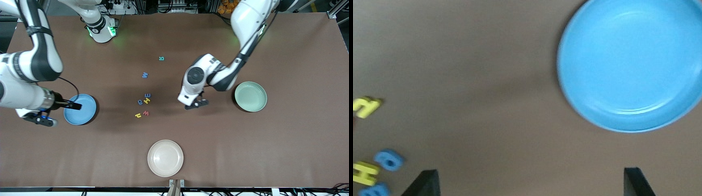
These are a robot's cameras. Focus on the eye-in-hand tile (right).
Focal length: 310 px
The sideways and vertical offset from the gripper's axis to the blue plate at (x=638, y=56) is 12.3 cm to the right and 3.5 cm up.
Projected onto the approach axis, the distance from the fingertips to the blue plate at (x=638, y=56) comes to 24.3 cm.
